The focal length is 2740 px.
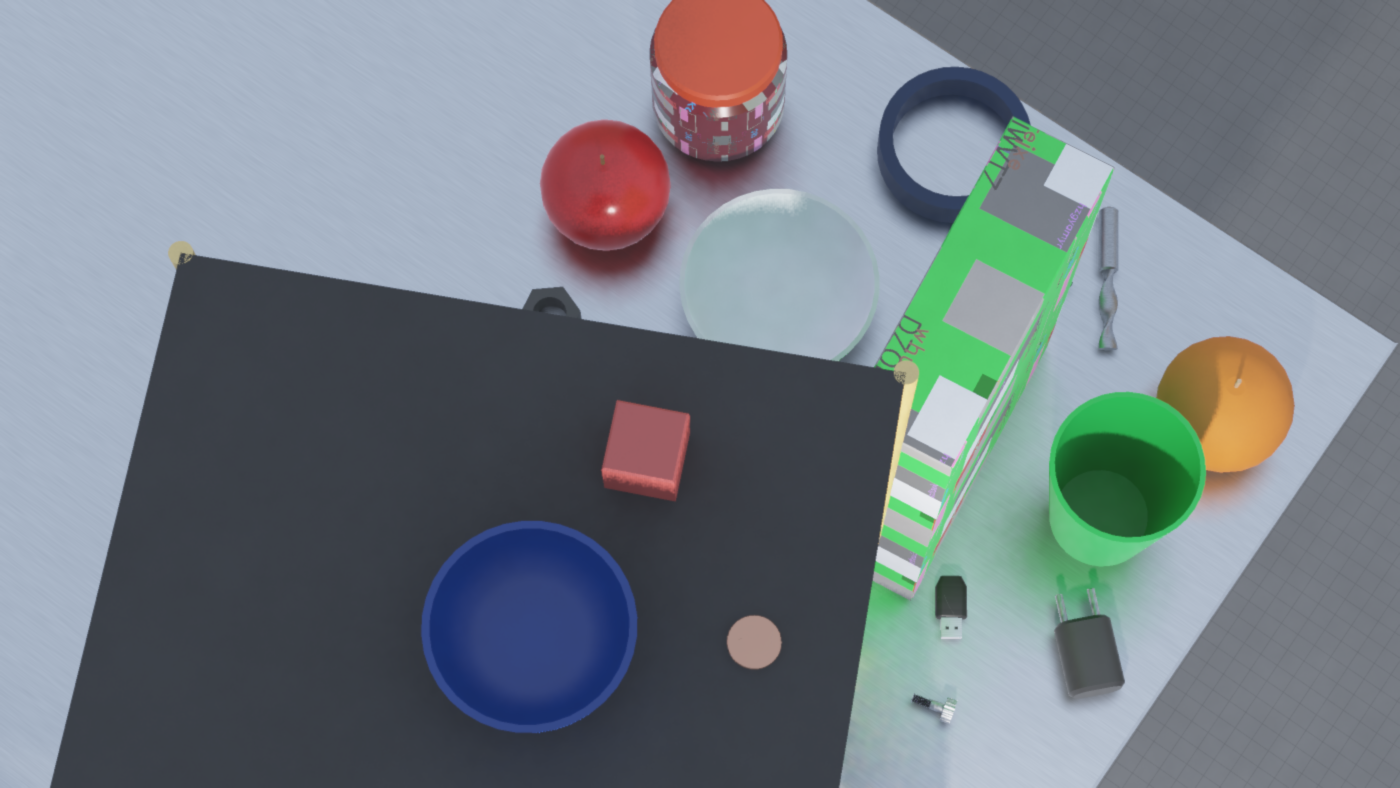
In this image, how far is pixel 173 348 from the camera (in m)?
1.107

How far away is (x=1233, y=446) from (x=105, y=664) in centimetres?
73.2

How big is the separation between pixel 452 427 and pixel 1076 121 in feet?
4.719

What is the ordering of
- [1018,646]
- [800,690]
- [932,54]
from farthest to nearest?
[932,54] > [1018,646] > [800,690]

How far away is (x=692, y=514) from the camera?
108.6 centimetres

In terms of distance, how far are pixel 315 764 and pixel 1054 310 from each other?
23.32 inches

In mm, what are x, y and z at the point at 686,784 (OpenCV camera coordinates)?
(-5, 150, 1055)

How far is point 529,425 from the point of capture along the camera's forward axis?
1.097 m

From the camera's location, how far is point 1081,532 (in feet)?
4.963

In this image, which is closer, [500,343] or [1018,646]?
[500,343]

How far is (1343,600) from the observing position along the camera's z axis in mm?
2316

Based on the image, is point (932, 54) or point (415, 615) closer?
point (415, 615)

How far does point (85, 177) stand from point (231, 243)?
0.101 meters

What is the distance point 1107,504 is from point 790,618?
0.575 m

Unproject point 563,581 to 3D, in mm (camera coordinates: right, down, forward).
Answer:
(-53, 73, 1071)

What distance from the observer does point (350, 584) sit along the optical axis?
107.8 cm

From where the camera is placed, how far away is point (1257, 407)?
5.108 ft

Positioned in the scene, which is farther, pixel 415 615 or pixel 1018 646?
pixel 1018 646

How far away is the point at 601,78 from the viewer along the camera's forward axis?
5.559ft

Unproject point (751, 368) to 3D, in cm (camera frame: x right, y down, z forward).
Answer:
(2.1, -1.0, 110.3)

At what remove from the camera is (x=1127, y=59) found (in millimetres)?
2460

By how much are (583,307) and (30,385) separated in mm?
334

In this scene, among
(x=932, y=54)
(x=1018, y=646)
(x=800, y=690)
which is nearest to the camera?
(x=800, y=690)
